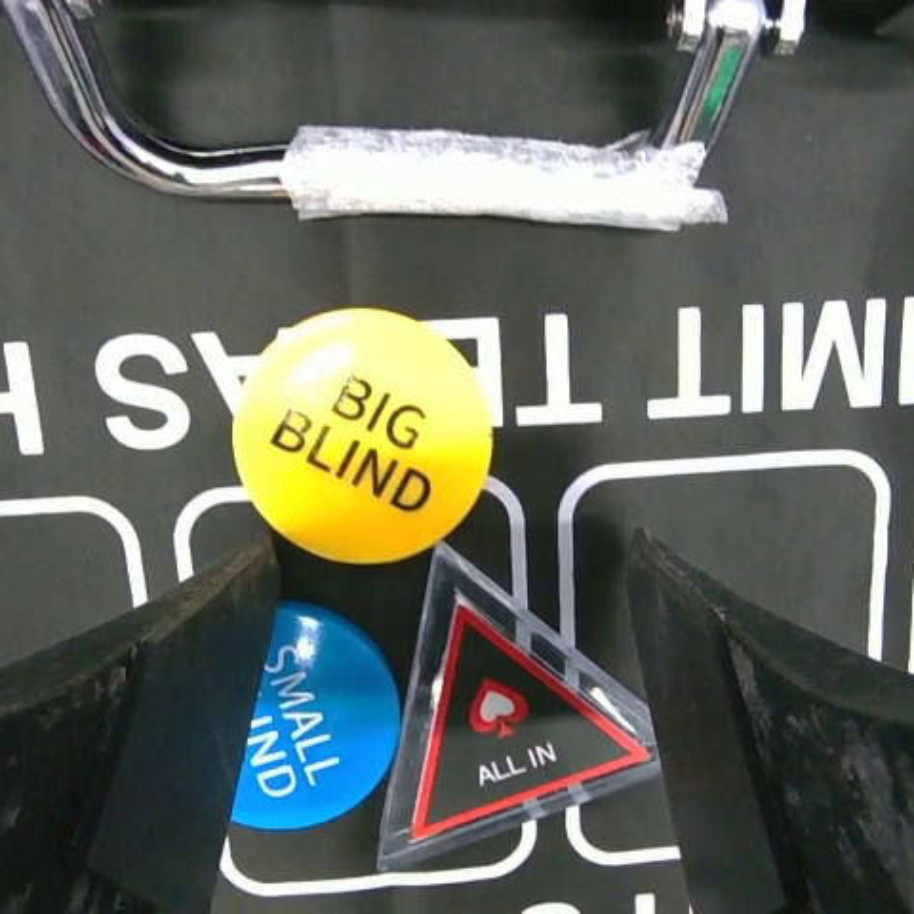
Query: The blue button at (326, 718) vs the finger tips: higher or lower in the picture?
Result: Lower.
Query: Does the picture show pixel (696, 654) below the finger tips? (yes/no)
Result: Yes.
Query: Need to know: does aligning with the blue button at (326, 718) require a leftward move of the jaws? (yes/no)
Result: Yes.
